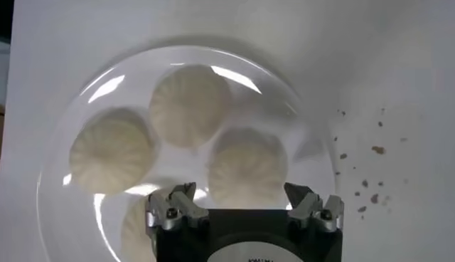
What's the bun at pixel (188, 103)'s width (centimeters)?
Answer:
7.5 cm, roughly.
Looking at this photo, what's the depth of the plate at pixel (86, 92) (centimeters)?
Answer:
That's 24.9 cm.
